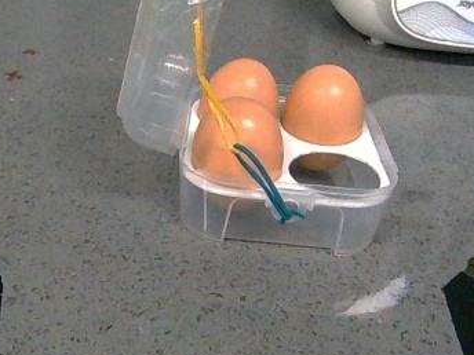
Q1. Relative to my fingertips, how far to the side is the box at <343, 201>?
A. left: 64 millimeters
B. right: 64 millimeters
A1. B.

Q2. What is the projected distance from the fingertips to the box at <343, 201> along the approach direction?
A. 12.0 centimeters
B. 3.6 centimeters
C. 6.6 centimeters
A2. A.

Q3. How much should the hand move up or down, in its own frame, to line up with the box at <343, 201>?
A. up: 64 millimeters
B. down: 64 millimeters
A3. B.

